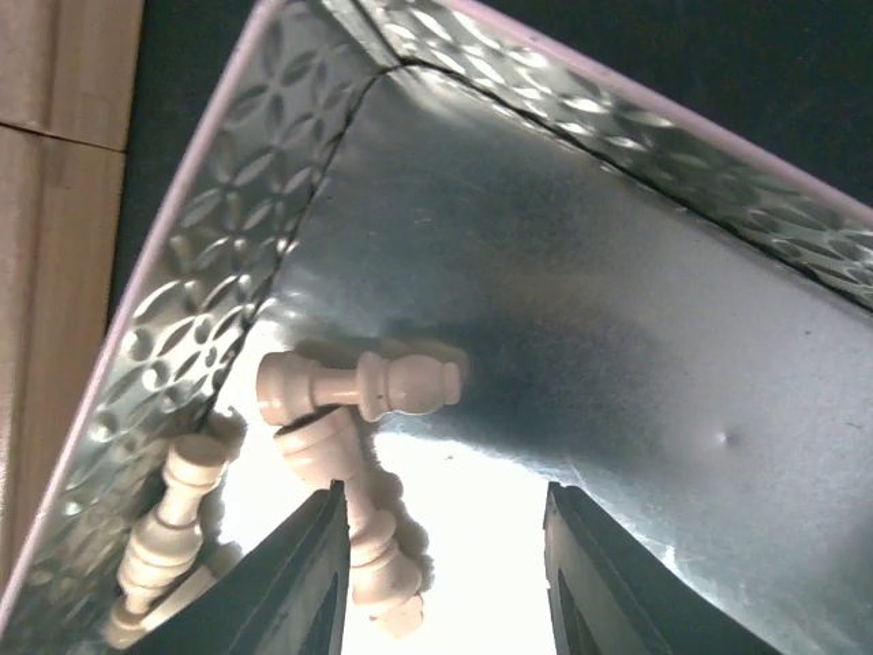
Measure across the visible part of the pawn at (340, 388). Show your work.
Physical size: about 4.3 cm
Edge pixels: (257, 388), (460, 388)
Apparent size = 460 - 257 = 203 px
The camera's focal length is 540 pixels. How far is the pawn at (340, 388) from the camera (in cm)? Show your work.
Depth = focal length * physical size / apparent size = 540 * 4.3 / 203 = 11.4 cm
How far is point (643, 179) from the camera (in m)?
0.103
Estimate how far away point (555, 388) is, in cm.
11.7
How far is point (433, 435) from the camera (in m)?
0.124
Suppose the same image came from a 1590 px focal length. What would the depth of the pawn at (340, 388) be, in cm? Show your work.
Depth = focal length * physical size / apparent size = 1590 * 4.3 / 203 = 33.7 cm
